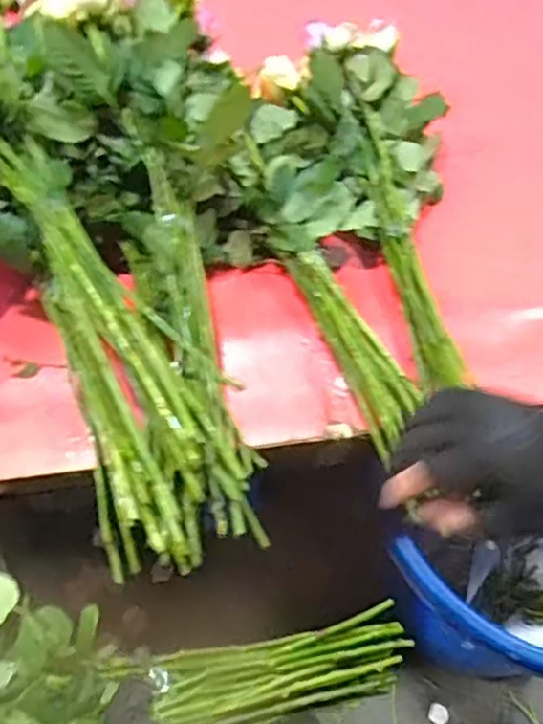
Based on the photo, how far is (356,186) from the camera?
708 mm

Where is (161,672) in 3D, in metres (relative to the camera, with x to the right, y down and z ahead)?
(-0.086, 0.242, 0.514)

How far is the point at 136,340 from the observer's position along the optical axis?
53.6 cm

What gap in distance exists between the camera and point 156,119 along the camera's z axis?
61.5cm

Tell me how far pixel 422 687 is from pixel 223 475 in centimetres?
91.4

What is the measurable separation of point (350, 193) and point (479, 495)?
15.70 inches

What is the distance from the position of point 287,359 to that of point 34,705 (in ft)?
1.176

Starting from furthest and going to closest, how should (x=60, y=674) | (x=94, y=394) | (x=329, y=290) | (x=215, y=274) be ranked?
(x=215, y=274), (x=329, y=290), (x=94, y=394), (x=60, y=674)

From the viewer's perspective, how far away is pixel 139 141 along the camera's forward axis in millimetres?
632

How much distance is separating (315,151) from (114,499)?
43.4 cm

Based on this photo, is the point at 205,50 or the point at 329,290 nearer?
the point at 329,290

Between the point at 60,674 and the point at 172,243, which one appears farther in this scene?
the point at 172,243

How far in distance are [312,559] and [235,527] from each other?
416 millimetres

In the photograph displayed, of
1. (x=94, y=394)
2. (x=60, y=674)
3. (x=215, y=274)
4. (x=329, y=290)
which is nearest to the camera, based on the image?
(x=60, y=674)

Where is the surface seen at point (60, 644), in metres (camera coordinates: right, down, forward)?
(-0.168, 0.226, 0.530)

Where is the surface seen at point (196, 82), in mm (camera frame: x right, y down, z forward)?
(-74, -275, 661)

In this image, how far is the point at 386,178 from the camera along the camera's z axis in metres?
0.712

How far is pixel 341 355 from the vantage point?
0.590 metres

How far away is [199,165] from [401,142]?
239mm

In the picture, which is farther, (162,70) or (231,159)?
(231,159)

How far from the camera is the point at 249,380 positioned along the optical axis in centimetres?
66.2

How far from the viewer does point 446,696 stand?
47.31 inches

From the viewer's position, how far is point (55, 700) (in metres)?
0.466
